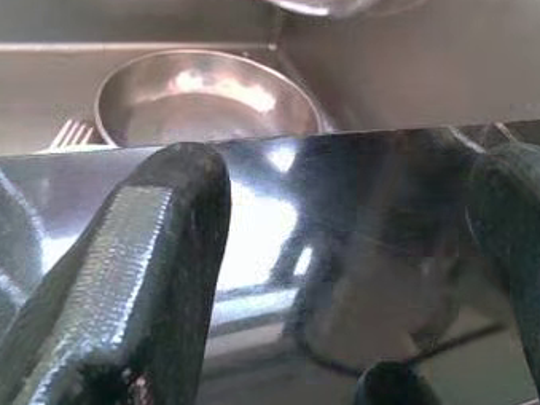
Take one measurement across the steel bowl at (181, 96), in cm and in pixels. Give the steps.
True size ≈ 16.8 cm
Endpoints: (96, 102), (300, 88)
Size in the image = √((300 − 96)² + (102 − 88)²) = 204 px
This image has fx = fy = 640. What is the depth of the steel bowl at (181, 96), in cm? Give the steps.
Depth = focal length × true size ÷ size in the image = 640 × 16.8 ÷ 204 = 52.7 cm
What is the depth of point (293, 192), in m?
0.150
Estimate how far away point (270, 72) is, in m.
0.560
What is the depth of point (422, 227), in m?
0.151
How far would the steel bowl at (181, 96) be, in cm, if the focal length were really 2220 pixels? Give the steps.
Depth = focal length × true size ÷ size in the image = 2220 × 16.8 ÷ 204 = 182.8 cm
